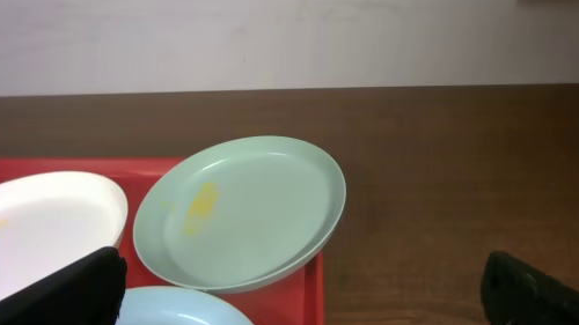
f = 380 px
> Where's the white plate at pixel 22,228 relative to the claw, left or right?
left
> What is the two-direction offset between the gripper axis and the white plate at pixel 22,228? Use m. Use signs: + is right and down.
[-0.260, 0.155]
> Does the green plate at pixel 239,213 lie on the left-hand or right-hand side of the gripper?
left
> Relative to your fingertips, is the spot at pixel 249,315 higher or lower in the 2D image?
lower
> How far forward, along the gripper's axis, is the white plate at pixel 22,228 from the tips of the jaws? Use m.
0.203
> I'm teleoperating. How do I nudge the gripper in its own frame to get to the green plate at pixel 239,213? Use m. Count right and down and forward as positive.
[-0.059, 0.144, 0.213]
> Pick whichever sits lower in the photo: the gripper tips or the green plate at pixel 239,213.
the gripper tips
